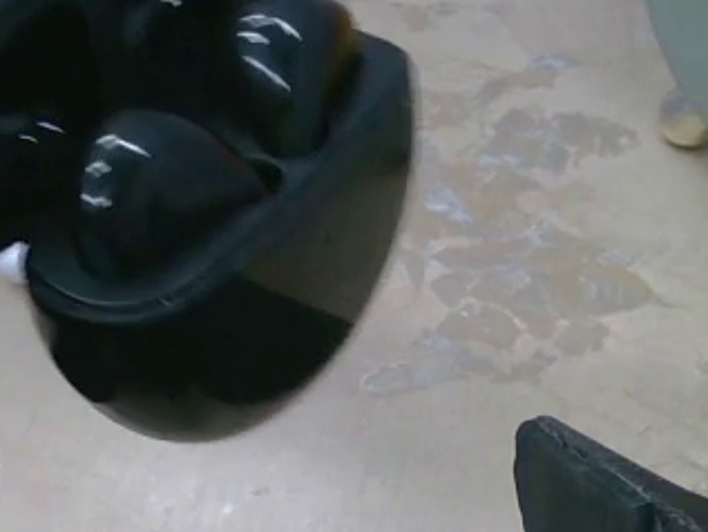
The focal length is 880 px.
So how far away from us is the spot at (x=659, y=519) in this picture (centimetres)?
10.0
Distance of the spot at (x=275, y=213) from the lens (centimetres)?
8.3
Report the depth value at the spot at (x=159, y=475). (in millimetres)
306
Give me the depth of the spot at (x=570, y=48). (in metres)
0.438
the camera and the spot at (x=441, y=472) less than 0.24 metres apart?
No.
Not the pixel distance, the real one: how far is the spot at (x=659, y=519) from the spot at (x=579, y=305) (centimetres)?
24.7
